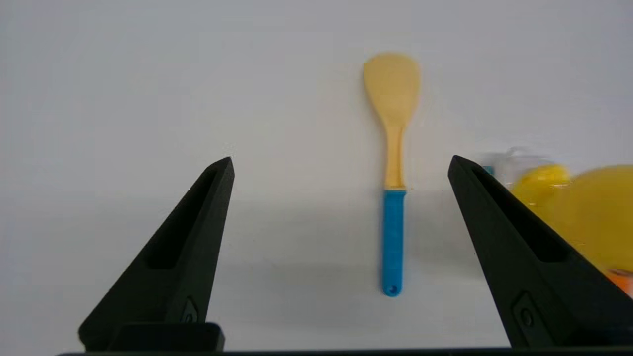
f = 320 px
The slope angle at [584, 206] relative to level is 78°.
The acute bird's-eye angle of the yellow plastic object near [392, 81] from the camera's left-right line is 89°.
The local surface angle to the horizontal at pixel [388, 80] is 5°.
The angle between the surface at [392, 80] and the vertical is 87°.
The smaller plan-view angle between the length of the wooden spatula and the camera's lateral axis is 89°.
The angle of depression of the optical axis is 87°.
